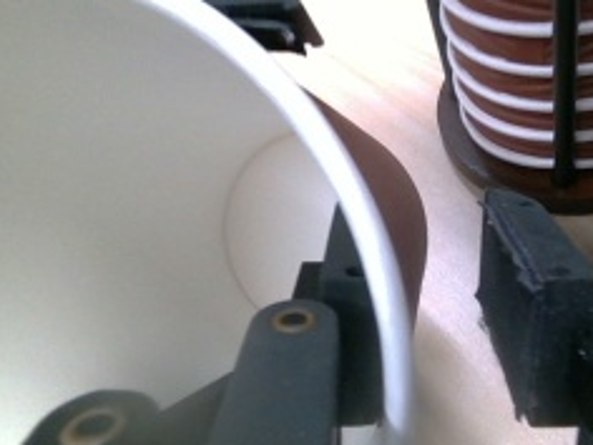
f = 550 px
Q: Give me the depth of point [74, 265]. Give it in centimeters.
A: 15.3
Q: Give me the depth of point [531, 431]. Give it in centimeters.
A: 15.3
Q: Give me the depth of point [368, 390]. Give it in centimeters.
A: 6.9
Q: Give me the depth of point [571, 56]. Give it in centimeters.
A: 13.6
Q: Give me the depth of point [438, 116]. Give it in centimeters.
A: 22.3
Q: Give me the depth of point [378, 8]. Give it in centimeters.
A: 30.3
